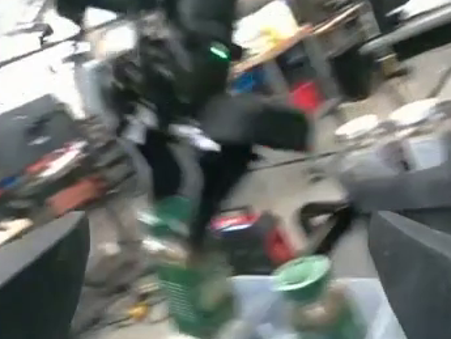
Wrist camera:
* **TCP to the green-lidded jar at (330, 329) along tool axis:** 0.163 meters
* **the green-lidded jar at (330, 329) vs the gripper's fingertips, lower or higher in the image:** Lower
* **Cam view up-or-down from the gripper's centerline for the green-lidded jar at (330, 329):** Down
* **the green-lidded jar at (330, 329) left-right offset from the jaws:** Right 0.094 meters
